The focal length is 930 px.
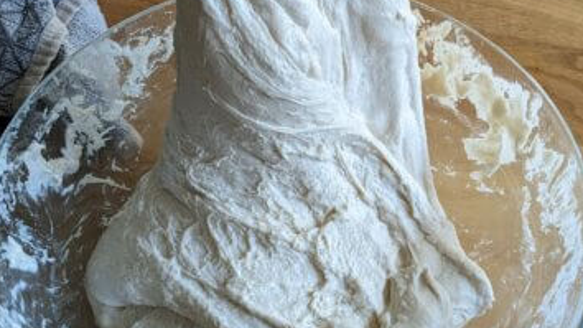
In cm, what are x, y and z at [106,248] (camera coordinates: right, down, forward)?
(-9, 4, 45)

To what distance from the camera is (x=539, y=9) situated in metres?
0.64

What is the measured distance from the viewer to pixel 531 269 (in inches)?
18.7

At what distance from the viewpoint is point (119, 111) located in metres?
0.54

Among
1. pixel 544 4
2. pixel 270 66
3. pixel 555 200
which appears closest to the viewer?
pixel 270 66

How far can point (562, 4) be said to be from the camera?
0.64 meters

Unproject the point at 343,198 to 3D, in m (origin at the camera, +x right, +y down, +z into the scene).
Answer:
(0.02, 0.02, 0.42)

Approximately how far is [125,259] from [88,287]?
0.03 meters

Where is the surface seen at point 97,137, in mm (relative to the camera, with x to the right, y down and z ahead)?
(-108, -15, 522)

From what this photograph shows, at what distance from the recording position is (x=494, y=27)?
0.63 metres

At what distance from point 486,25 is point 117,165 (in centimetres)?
27

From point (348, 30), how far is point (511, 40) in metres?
0.24

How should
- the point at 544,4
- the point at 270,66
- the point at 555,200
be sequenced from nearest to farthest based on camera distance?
the point at 270,66 < the point at 555,200 < the point at 544,4

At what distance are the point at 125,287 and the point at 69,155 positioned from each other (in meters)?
0.11

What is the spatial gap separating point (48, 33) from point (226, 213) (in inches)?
8.7

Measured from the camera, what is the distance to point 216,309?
0.41 meters

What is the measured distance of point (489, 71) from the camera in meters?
0.54

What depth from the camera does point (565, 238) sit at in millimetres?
464

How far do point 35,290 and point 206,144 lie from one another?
4.8 inches

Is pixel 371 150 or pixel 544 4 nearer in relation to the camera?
pixel 371 150

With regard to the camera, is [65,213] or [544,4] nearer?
[65,213]

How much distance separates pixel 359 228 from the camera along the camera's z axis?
42 centimetres
